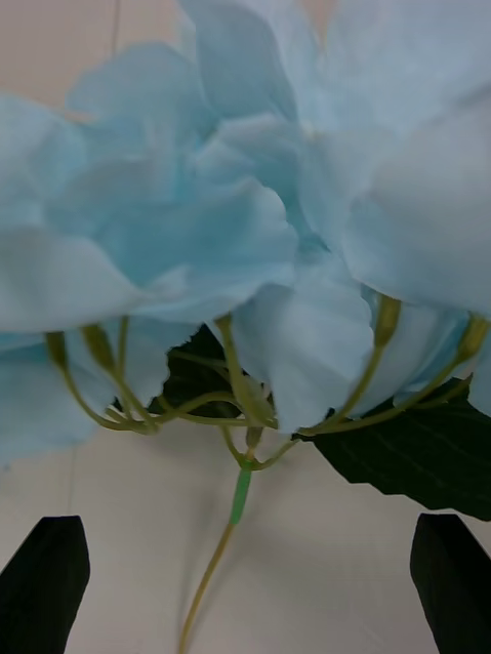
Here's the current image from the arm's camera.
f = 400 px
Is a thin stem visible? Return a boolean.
True
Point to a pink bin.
This image doesn't seem to have a pink bin in it.
